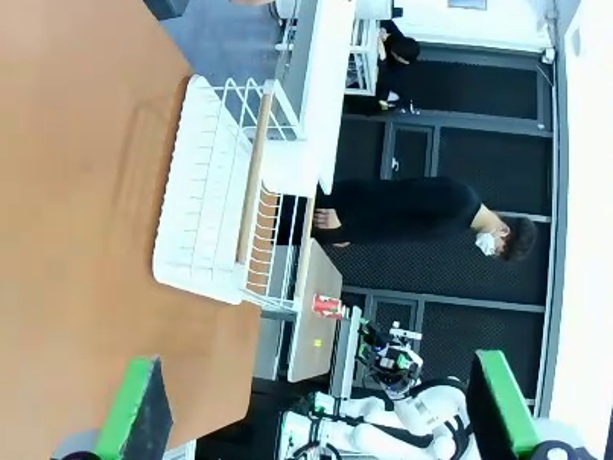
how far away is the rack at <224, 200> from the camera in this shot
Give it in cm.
99.8 centimeters
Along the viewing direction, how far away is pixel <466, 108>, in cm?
362.2 centimeters
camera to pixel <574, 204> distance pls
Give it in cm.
322.4 centimeters
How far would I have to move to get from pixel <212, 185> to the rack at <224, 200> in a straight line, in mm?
69 millimeters
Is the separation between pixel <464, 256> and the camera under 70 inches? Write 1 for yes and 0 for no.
0
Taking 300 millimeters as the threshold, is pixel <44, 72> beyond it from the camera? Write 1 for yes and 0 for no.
1
